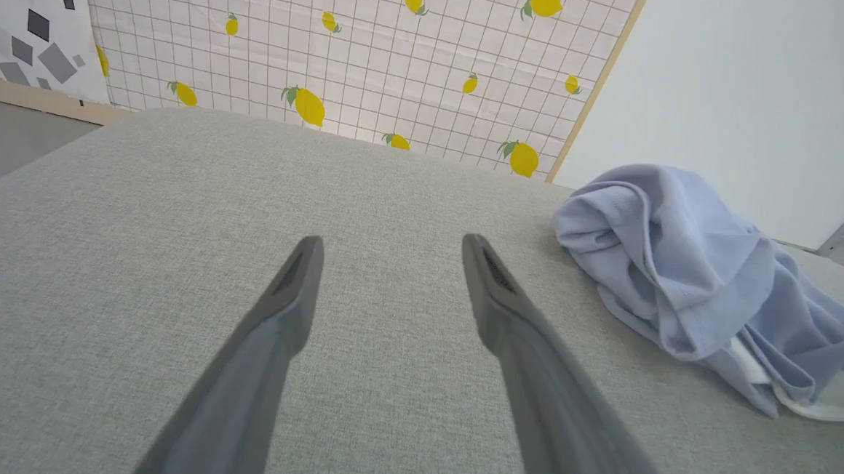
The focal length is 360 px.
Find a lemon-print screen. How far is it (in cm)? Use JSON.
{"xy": [350, 45], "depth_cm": 84.1}
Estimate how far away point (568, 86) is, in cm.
84.0
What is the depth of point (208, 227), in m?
0.258
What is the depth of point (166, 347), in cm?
18.2
